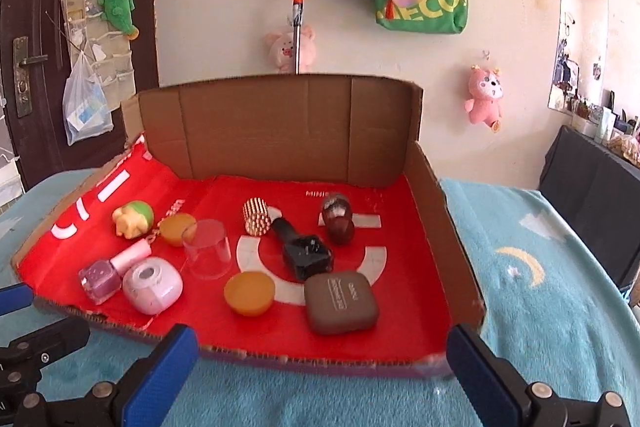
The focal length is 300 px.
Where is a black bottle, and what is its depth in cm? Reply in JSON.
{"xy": [305, 255], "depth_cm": 23.8}
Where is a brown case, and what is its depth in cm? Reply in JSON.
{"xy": [340, 302], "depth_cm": 20.1}
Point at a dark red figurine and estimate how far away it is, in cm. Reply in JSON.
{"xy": [337, 218], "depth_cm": 27.7}
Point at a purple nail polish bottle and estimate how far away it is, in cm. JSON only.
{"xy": [103, 277], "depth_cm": 20.7}
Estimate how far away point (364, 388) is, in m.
0.171
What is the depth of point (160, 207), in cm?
33.1
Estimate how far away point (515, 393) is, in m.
0.062
